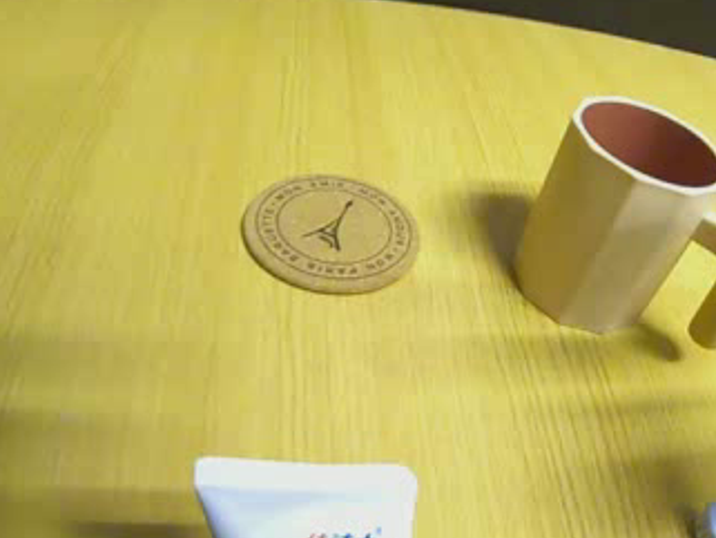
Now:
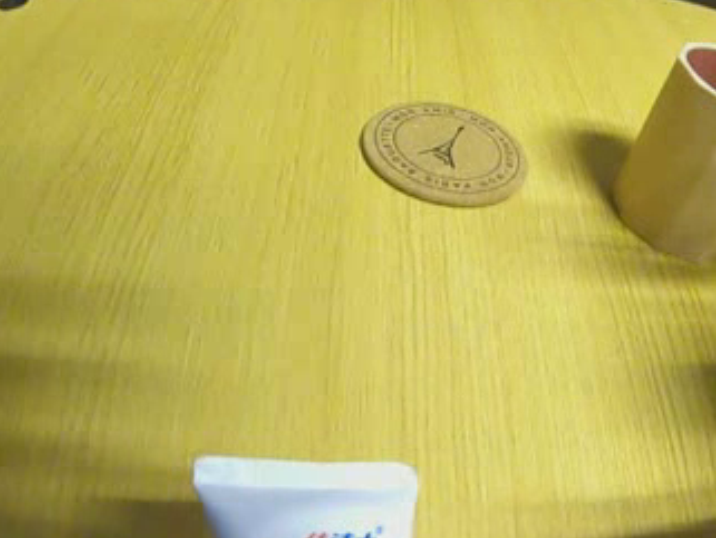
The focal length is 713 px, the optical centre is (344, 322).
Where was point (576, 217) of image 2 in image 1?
[471, 294]
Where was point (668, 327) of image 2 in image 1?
[571, 403]
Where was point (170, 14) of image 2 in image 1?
[55, 85]
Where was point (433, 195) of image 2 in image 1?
[316, 283]
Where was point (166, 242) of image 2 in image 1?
[39, 348]
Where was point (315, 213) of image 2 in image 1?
[192, 307]
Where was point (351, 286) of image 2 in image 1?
[228, 389]
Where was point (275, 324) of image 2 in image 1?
[149, 436]
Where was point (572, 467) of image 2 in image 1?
out of view
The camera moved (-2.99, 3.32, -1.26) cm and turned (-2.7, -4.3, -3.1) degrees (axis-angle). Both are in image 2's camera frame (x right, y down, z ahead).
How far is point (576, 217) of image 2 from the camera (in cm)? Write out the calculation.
In image 1: (471, 294)
Lens distortion: too large to triangulate
Depth by eye ≈ 35.7 cm
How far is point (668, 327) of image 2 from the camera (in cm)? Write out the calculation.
In image 1: (571, 403)
Lens distortion: too large to triangulate
Depth by eye ≈ 31.5 cm
